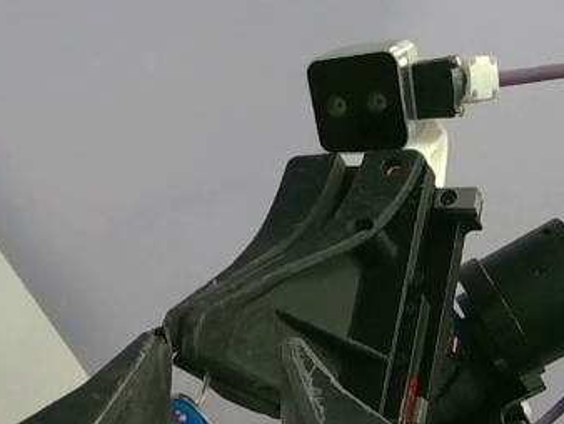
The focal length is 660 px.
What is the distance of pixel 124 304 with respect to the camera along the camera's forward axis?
831 millimetres

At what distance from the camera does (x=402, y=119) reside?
0.905 feet

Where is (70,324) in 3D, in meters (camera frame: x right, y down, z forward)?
(-0.282, 0.150, 0.852)

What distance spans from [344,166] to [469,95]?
0.210 ft

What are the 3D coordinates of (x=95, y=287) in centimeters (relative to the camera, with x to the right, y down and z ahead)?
(-24.2, 9.9, 83.8)

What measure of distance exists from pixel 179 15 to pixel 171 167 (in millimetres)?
177

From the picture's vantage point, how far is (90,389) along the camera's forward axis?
0.338ft

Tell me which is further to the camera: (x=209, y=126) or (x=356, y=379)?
(x=209, y=126)

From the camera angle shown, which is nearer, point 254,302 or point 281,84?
point 254,302

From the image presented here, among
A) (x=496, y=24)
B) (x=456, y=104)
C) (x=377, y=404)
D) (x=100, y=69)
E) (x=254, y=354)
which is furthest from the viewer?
(x=100, y=69)

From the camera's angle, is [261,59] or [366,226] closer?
[366,226]

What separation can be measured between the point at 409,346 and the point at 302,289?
4.7 cm

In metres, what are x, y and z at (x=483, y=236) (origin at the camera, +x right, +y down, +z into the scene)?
(0.218, 0.027, 0.727)

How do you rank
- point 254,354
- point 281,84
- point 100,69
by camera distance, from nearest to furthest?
point 254,354
point 281,84
point 100,69

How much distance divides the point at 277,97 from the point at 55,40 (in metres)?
0.298

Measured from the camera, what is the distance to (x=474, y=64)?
0.925ft

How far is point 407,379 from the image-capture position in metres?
0.216

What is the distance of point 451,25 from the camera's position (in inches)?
28.27

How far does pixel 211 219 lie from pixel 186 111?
133mm

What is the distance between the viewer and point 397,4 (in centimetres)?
73.0

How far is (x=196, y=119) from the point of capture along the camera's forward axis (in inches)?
31.15

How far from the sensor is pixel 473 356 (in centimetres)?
30.8

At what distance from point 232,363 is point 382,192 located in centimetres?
9.0
